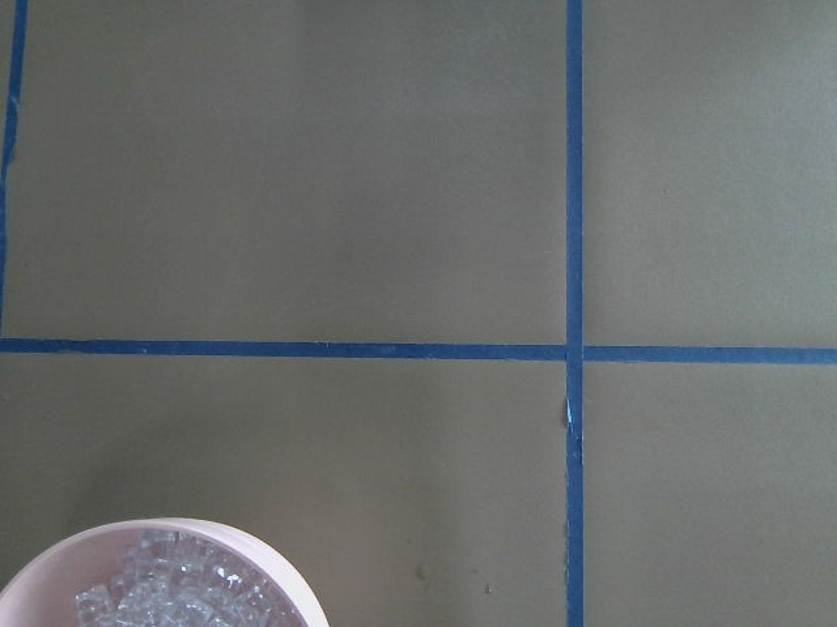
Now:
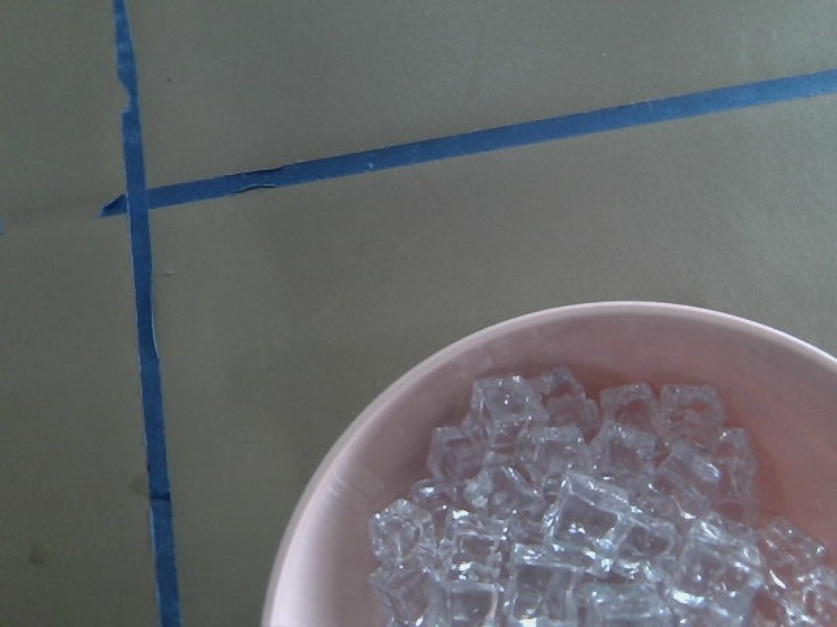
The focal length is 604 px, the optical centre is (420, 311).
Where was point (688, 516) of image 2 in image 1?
out of view
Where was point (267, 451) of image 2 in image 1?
[48, 528]
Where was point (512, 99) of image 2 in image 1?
[241, 324]
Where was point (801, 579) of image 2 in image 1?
out of view
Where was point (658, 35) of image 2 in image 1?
[342, 298]
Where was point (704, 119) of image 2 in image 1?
[358, 361]
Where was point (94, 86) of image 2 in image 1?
out of view
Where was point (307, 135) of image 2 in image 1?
[108, 322]
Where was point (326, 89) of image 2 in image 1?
[125, 292]
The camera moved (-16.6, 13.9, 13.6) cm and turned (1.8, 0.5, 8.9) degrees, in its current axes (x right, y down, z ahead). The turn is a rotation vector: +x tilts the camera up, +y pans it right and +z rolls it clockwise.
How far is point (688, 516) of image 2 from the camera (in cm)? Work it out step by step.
In image 1: out of view, so can't triangulate
Depth by eye ≈ 20.9 cm
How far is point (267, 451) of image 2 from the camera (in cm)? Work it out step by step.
In image 1: (48, 528)
Lens distortion: small
With the camera's turn undone = (48, 528) rotated by (-1.8, -0.5, -8.9) degrees = (76, 608)
Shift in x = 76 − 267 = -191 px
Pixels from centre = 76 − 420 = -344 px
Depth = (focal length × move right − pixels from centre × move ahead) ÷ shift = (604 × (-16.6) − (-344) × 13.6) ÷ (-191) = (-10026.4 − (-4678.4)) ÷ (-191) = -5348 ÷ (-191) = 28.0 cm
